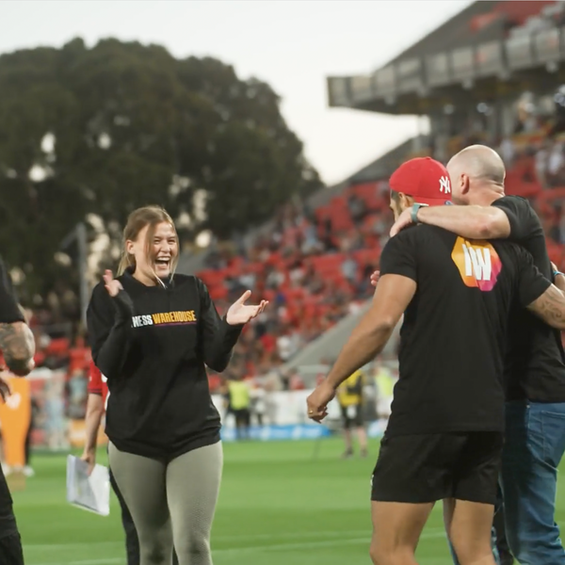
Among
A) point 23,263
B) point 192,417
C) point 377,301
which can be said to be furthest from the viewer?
point 23,263

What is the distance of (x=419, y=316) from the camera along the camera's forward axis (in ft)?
19.9

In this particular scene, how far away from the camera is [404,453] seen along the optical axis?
601 cm

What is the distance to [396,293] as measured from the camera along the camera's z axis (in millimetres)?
5984

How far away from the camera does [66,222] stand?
58.8 m

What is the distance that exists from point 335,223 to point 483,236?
44661 millimetres

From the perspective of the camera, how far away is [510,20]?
175 ft

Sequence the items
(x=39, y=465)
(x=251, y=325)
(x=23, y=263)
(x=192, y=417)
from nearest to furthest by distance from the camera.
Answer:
1. (x=192, y=417)
2. (x=39, y=465)
3. (x=251, y=325)
4. (x=23, y=263)

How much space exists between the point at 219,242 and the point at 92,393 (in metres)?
53.7

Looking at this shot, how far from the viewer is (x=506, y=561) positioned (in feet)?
27.0

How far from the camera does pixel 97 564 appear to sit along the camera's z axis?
11.0 metres

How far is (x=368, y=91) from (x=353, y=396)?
84.4 ft

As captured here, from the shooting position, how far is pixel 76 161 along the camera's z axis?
59.8 metres

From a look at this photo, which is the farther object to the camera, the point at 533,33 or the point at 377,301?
the point at 533,33

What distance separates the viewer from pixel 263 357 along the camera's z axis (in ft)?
140

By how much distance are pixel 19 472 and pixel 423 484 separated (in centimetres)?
1658

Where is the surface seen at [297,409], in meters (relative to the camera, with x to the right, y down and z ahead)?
(0.38, 3.28, 35.84)

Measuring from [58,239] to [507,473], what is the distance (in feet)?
174

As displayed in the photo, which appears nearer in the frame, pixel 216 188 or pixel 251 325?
pixel 251 325

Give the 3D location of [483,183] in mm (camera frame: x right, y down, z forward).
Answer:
(1008, -498, 6949)

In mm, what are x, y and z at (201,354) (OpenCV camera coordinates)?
(-422, 378, 7262)

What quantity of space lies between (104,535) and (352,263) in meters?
31.1
